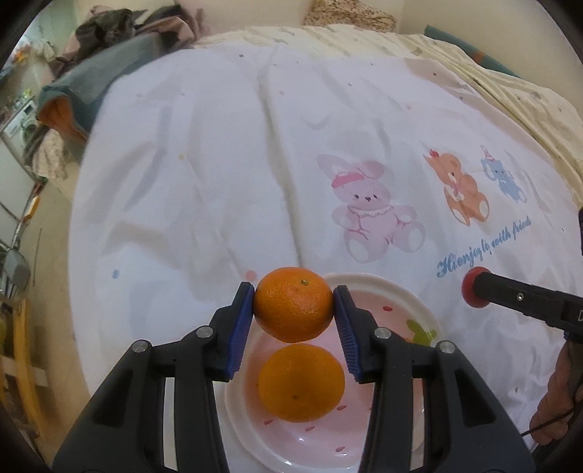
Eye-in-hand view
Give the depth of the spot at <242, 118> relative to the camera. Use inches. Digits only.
12
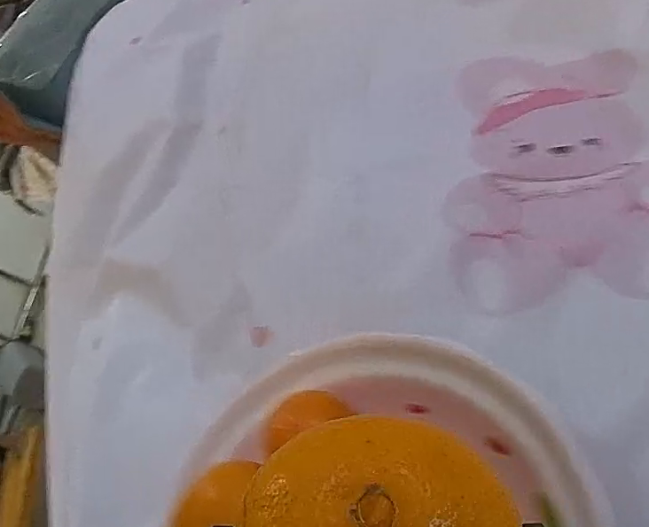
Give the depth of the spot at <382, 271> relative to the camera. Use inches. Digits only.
9
